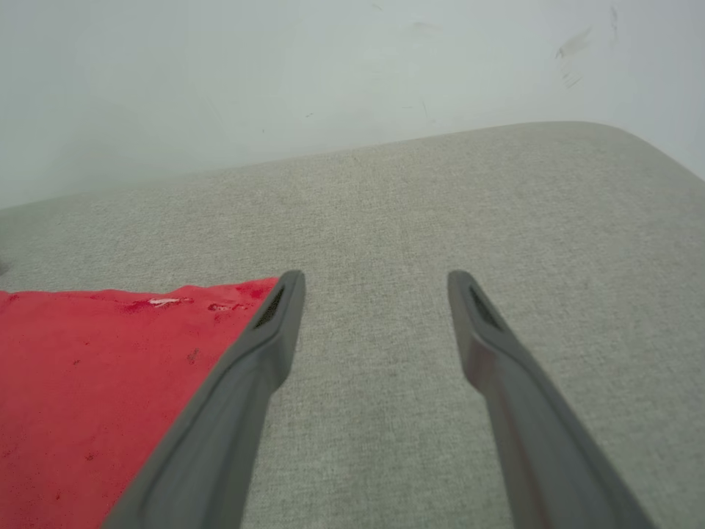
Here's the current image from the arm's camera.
How far off is the spot at pixel (x=88, y=417) from whoever took this picture, in millimeters? No need to be exact. Tell me briefly. Answer: Depth: 178 millimeters.
How far off is the spot at pixel (x=214, y=247) from whoever took this picture, in millimeters? No need to be exact. Tell me briefly. Answer: Depth: 262 millimeters.
How far off is the spot at pixel (x=378, y=378) from whoever took this picture, in millimeters? No need to be exact. Tell me briefly. Answer: Depth: 172 millimeters.
How far off is the spot at pixel (x=48, y=228) from whoever took this picture, in millimeters? No need to be exact. Tell me briefly. Answer: Depth: 332 millimeters.
How far off is the spot at pixel (x=334, y=410) from whoever took this picture, in millimeters? No need to be exact. Tell me briefly. Answer: Depth: 165 millimeters.
